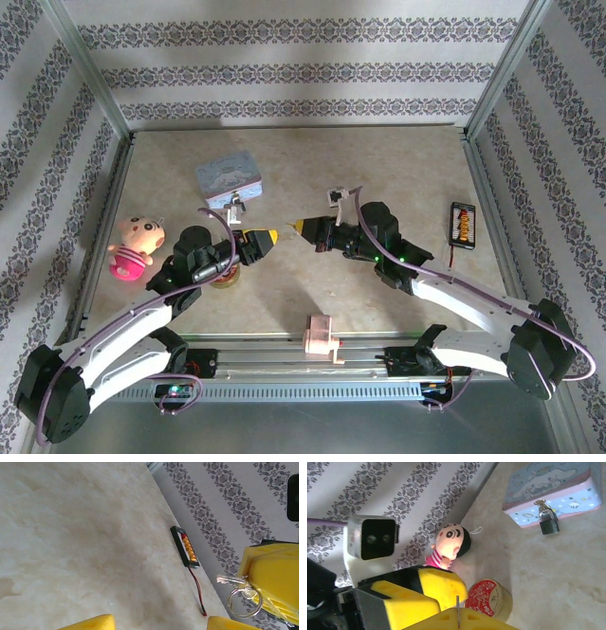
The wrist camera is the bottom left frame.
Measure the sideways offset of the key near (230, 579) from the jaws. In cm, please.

4.2 cm to the right

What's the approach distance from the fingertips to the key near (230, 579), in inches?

Approximately 1.5 in

